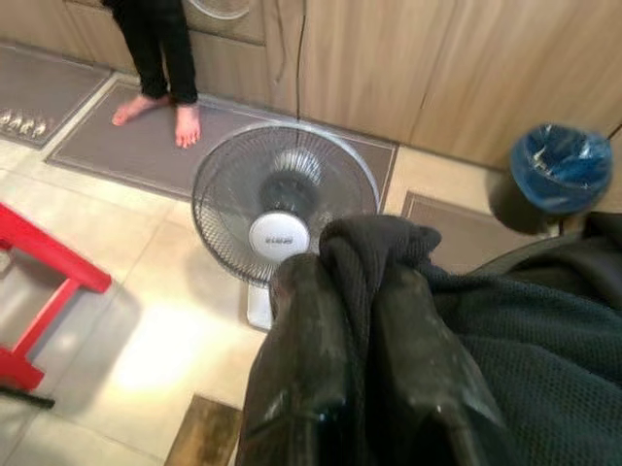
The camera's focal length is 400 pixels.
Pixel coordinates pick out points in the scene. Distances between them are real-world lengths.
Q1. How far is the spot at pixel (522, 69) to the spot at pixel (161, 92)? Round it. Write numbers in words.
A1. One hundred one centimetres.

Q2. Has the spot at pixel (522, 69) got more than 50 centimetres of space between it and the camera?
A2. Yes.

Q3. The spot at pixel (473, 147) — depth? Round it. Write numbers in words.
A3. One hundred fourteen centimetres.

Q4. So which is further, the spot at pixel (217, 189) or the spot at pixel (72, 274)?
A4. The spot at pixel (72, 274).

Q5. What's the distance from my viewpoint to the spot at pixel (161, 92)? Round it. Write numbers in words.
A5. One hundred twenty-two centimetres.

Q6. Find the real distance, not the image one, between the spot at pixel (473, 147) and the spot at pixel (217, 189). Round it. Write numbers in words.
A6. Eighty-one centimetres.

